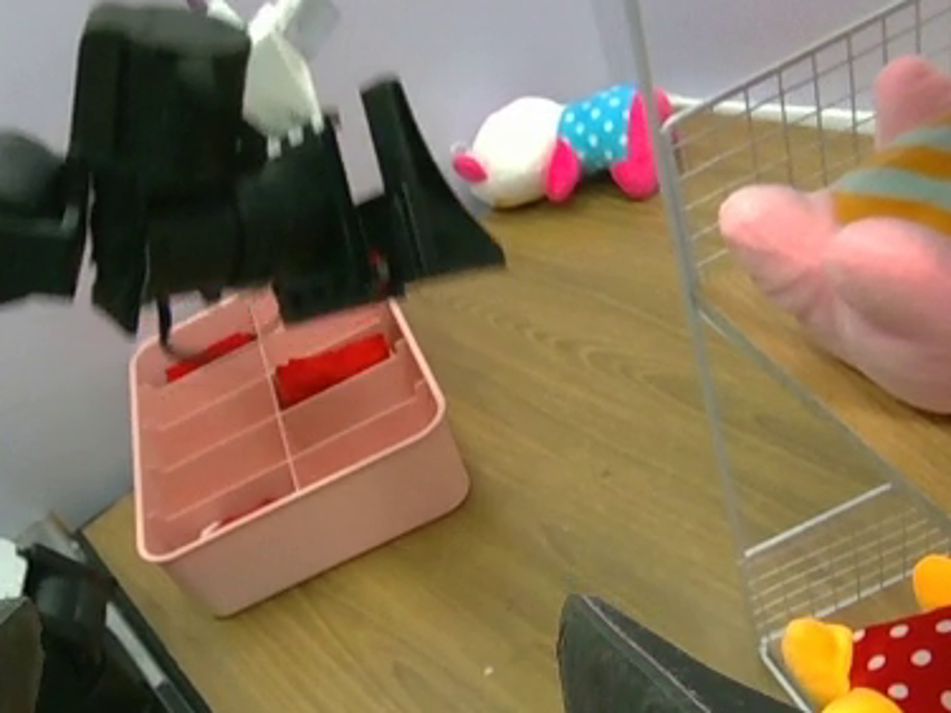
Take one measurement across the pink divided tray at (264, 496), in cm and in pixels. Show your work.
Physical size ≈ 23.7 cm
Edges: (138, 500), (426, 364)
Size in the image = √((426 - 138)² + (500 - 364)²) = 318 px
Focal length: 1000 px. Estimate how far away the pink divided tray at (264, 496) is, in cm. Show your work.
Distance from the camera = focal length × physical size / size in the image = 1000 × 23.7 / 318 = 74.5 cm
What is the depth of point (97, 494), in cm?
94.6
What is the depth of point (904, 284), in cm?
24.2
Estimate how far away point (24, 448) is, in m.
0.89
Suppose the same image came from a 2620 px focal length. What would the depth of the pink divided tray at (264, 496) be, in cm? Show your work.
Distance from the camera = focal length × physical size / size in the image = 2620 × 23.7 / 318 = 195.3 cm
